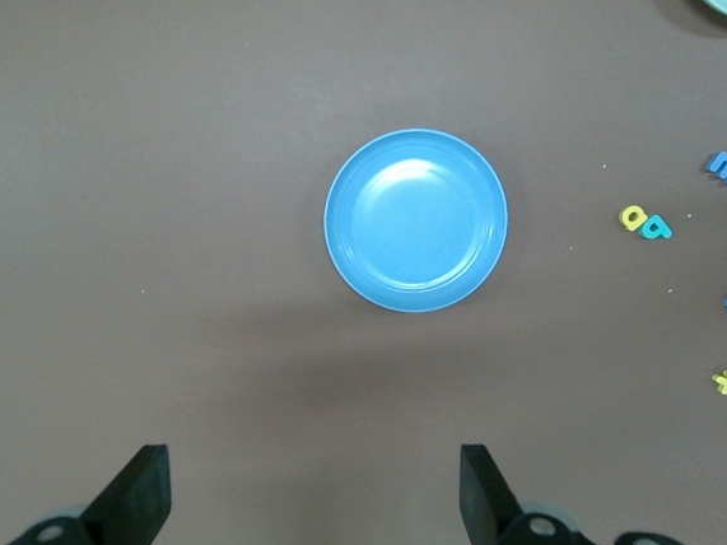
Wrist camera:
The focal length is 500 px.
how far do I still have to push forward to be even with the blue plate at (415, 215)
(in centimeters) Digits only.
39.2
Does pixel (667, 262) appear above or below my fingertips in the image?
above
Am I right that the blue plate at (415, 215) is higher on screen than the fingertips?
yes
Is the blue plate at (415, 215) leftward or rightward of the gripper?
right
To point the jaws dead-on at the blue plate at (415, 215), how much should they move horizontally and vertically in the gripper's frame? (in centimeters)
right 8.5 and up 8.7
